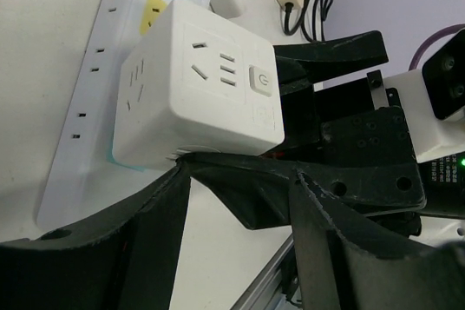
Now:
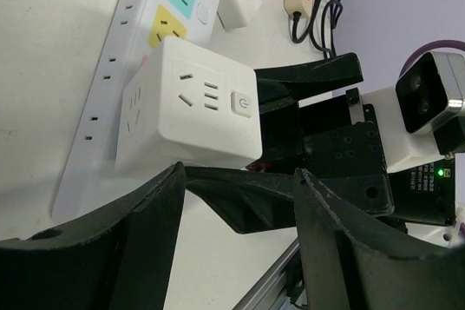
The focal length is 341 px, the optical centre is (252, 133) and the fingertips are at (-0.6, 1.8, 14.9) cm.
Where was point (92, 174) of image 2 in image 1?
[80, 177]
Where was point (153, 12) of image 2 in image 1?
out of view
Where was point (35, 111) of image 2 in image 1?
[14, 108]
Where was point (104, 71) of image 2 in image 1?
[91, 64]
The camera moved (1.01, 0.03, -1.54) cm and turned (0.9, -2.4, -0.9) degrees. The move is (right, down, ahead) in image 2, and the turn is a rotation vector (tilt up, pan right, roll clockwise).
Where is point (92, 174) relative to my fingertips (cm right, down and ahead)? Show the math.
Same point in image 1: (80, 177)
Lens distortion: small
Corrected for the turn = (80, 177) rotated by (-0.9, 2.4, 0.9) degrees = (97, 179)
Parallax in x = 97 - 92 = 5 px, too small to triangulate
Estimated depth ≈ 20.2 cm
Right of the camera = (x - centre x) × depth / focal length = (92 - 252) × 20.2 / 341 = -9.5 cm
Down from the camera = (y - centre y) × depth / focal length = (174 - 133) × 20.2 / 341 = 2.4 cm
From the fingertips = (right, down, depth) - fingertips = (-9.5, 2.4, 20.2) - (-0.6, 1.8, 14.9) = (-8.9, 0.6, 5.3) cm
If I closed now, would that point be between the fingertips? no
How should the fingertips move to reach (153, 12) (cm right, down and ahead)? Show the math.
Same point in image 1: out of view, so can't triangulate
Estimated depth ≈ 24.1 cm
Right of the camera = (x - centre x) × depth / focal length = (153 - 252) × 24.1 / 341 = -7.0 cm
Down from the camera = (y - centre y) × depth / focal length = (12 - 133) × 24.1 / 341 = -8.6 cm
From the fingertips = (right, down, depth) - fingertips = (-7.0, -8.6, 24.1) - (-0.6, 1.8, 14.9) = (-6.4, -10.4, 9.2) cm
If I closed now, would that point be between the fingertips? no
